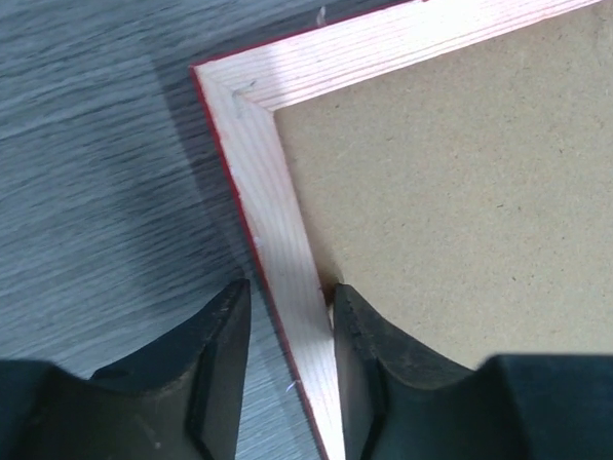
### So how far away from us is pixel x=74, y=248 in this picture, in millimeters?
That's 127 mm.

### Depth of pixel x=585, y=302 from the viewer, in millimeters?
Roughly 196 mm from the viewpoint.

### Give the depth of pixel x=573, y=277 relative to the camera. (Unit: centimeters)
Maybe 18.9 cm.

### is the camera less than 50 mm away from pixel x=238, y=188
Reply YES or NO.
NO

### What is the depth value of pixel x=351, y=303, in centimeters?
I'd estimate 11.8 cm.

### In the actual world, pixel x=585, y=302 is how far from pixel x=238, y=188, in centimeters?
Looks like 16.3 cm.

